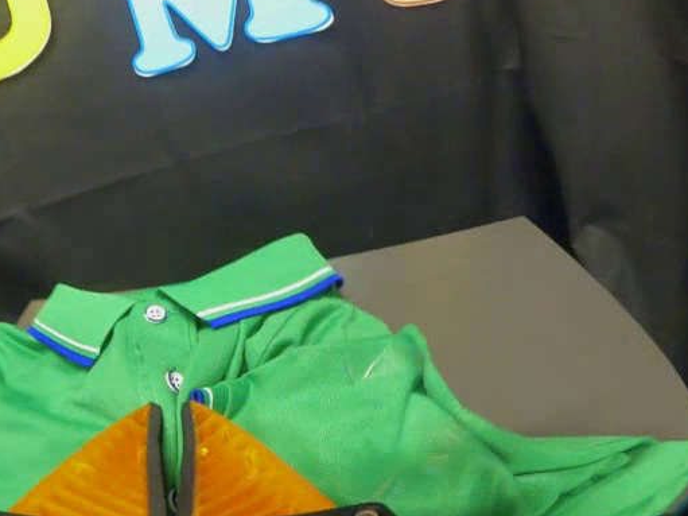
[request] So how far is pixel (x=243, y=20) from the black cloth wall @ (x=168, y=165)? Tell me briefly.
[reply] Measured in 3D, the distance from pixel (x=243, y=20) to the black cloth wall @ (x=168, y=165) is 315 millimetres.
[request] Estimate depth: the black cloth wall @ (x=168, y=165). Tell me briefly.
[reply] The z-distance from the camera to the black cloth wall @ (x=168, y=165) is 698 millimetres.
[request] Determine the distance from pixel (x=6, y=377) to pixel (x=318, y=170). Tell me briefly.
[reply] Straight-line distance, pixel (x=6, y=377) to pixel (x=318, y=170): 656 millimetres.
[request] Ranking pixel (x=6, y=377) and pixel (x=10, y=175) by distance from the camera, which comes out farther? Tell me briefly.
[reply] Measured from the camera, the farther of pixel (x=6, y=377) and pixel (x=10, y=175) is pixel (x=10, y=175).
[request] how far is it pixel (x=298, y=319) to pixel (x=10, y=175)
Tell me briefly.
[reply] Pixel (x=298, y=319) and pixel (x=10, y=175) sit about 691 millimetres from each other.
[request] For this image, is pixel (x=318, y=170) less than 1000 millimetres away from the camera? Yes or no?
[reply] Yes.
